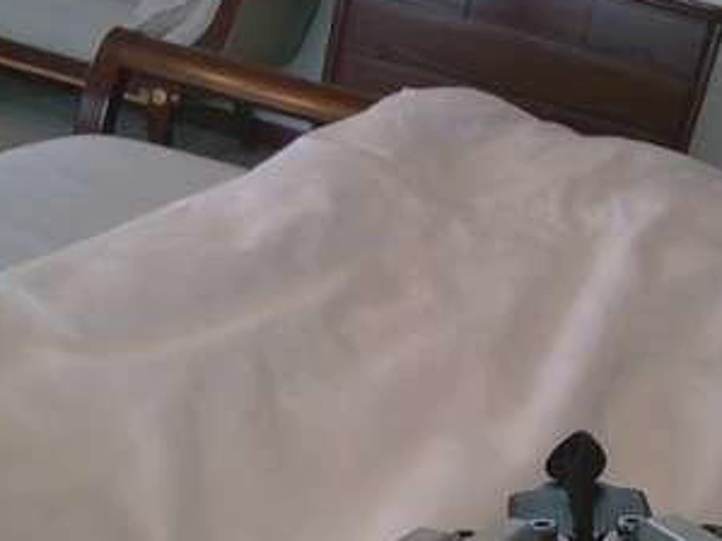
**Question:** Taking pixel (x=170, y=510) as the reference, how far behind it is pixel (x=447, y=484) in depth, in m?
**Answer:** 0.06

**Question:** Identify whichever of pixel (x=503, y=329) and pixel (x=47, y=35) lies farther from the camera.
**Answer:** pixel (x=47, y=35)

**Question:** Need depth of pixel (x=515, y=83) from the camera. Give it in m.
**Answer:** 2.88

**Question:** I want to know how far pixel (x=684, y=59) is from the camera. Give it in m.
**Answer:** 2.73

